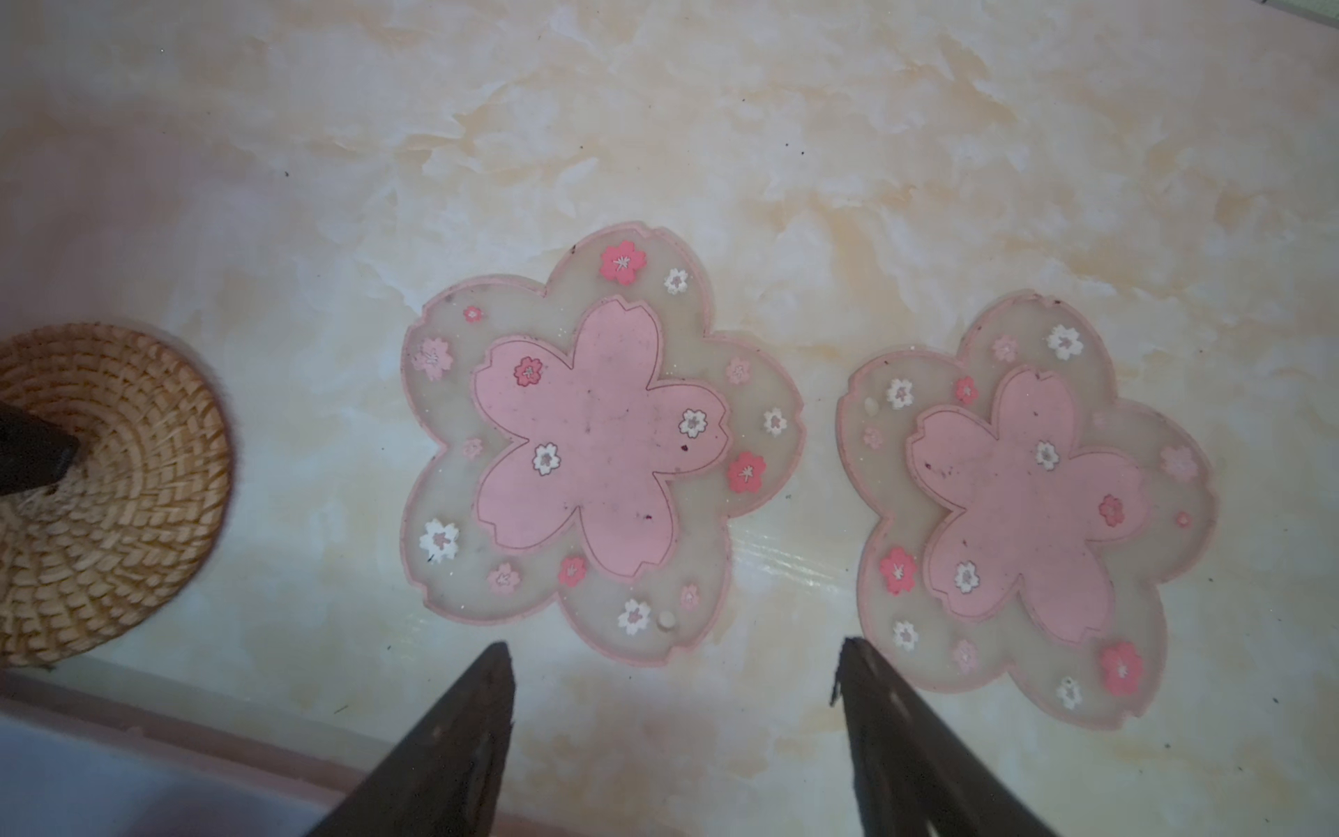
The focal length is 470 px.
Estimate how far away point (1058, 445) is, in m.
0.189
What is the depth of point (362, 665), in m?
0.163
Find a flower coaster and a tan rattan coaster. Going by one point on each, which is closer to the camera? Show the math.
Flower coaster: pixel (1043, 501), depth ~ 18.6 cm
Tan rattan coaster: pixel (132, 478), depth ~ 16.4 cm
Compare the depths: 16.4 < 18.6
Closer to the camera: tan rattan coaster
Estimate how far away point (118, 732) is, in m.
0.152
